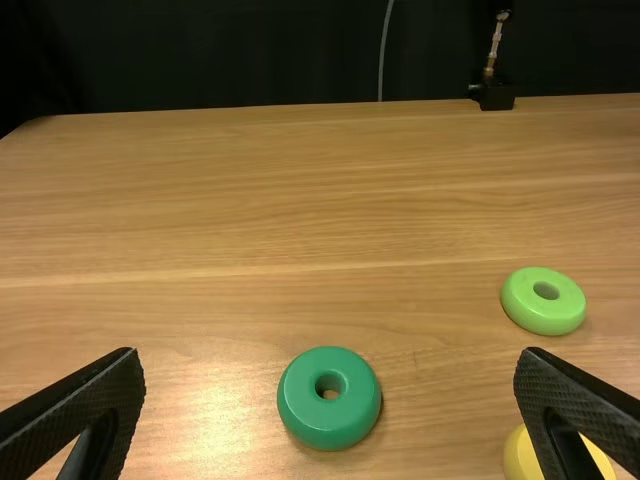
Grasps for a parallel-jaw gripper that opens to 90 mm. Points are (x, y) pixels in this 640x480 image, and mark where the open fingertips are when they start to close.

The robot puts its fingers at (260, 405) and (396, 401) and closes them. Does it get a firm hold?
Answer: Yes

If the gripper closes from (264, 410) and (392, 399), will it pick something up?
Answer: Yes

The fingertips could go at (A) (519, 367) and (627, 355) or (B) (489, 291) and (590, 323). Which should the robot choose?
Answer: B

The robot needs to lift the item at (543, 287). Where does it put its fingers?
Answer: [[486, 283], [596, 333]]

